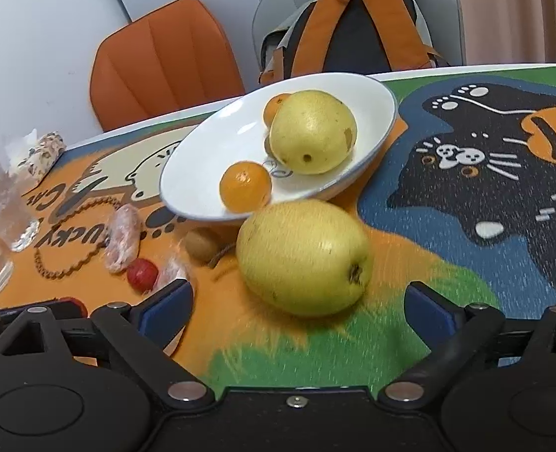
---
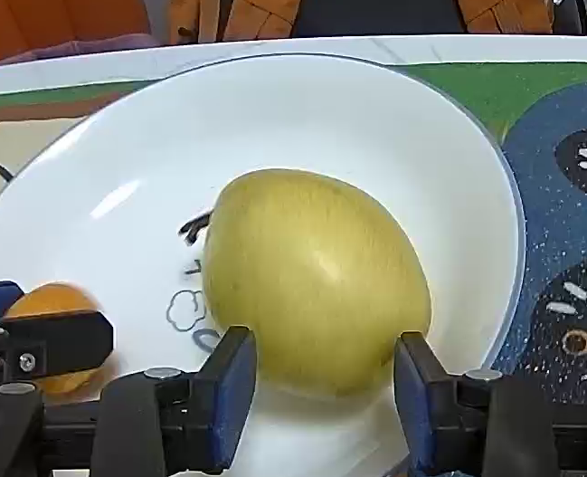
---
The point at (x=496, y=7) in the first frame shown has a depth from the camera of 1046 mm.
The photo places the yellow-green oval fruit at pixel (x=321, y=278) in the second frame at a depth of 174 mm.
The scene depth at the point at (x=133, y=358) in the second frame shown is 241 mm.
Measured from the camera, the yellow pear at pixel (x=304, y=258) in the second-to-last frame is 171 mm away.
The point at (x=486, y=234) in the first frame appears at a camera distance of 199 mm.
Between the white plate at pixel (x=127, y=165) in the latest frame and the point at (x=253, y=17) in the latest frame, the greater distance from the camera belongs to the point at (x=253, y=17) in the latest frame.
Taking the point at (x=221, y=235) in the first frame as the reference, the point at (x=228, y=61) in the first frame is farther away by 687 mm.
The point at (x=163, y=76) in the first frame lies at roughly 1064 mm from the camera.
